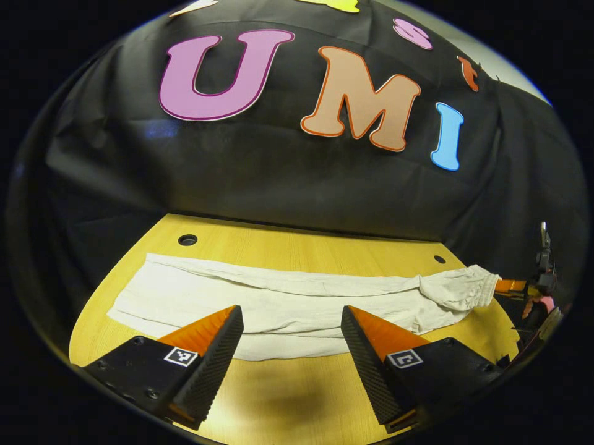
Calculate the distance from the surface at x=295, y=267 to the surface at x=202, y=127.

It comes to 0.436m.

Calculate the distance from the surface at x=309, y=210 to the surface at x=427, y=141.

It comes to 0.449m.

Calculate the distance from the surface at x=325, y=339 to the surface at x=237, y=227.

It comes to 0.437m.

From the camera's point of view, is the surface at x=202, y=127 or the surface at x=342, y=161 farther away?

The farther one is the surface at x=342, y=161.

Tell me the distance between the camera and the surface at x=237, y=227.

Looks like 0.579m.

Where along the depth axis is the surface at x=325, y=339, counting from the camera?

I'd estimate 0.256m.

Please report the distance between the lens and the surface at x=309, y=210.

Its depth is about 0.556m.

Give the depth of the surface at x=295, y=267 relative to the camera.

It's 0.454m away.

